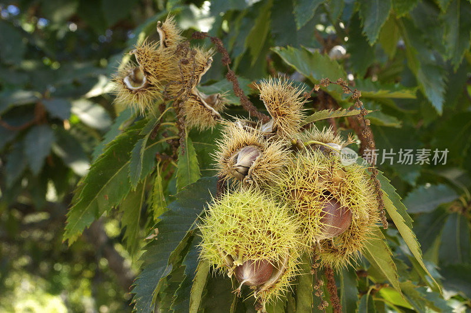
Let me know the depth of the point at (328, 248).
35.2 centimeters

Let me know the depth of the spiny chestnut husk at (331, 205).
32.6 centimeters

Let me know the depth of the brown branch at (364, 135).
34.0 centimeters

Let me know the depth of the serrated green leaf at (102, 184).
44.4 centimeters

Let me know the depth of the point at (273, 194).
33.8 centimeters

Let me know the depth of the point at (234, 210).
31.0 centimeters

